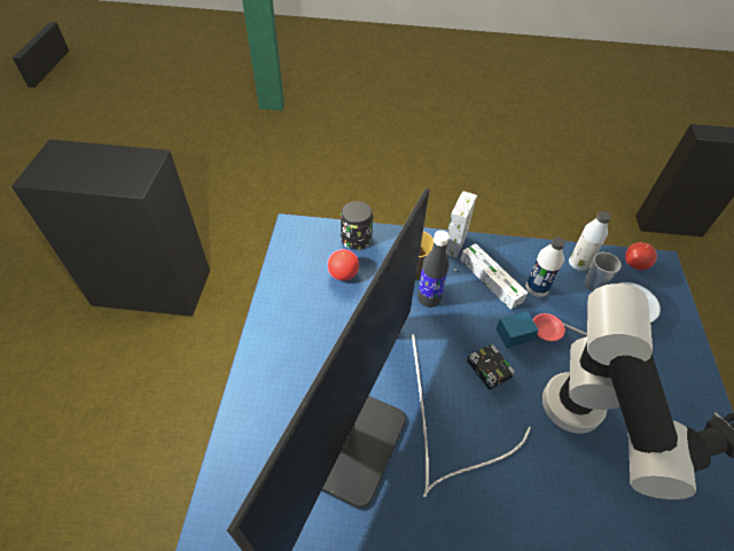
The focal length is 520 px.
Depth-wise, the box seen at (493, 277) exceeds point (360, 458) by 0.27 meters.
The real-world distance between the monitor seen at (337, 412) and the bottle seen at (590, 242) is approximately 0.84 meters.
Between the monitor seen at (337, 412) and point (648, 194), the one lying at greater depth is point (648, 194).
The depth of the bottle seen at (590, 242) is 1.31 meters.
